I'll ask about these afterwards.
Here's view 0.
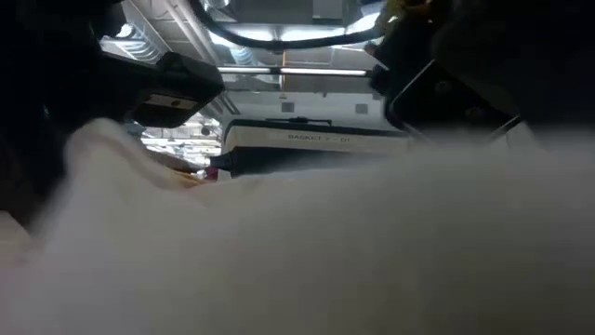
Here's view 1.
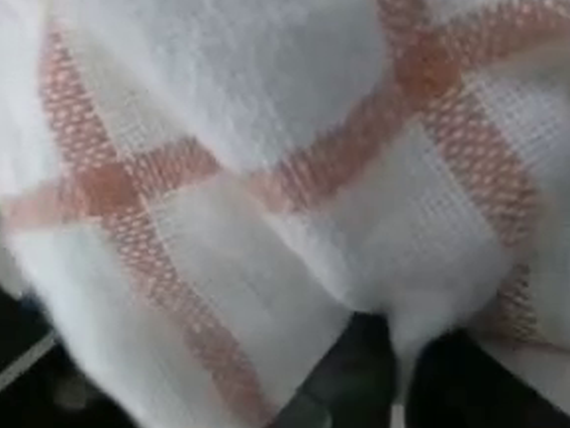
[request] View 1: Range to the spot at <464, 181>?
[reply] Approximately 88 mm.
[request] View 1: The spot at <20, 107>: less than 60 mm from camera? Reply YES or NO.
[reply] NO.
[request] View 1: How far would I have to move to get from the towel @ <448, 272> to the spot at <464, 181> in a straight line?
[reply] 14 mm or so.
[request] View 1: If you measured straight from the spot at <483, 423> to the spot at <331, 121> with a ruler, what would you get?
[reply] They're about 46 mm apart.
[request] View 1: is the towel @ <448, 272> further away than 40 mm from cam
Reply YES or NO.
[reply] YES.
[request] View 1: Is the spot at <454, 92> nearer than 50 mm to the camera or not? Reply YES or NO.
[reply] NO.
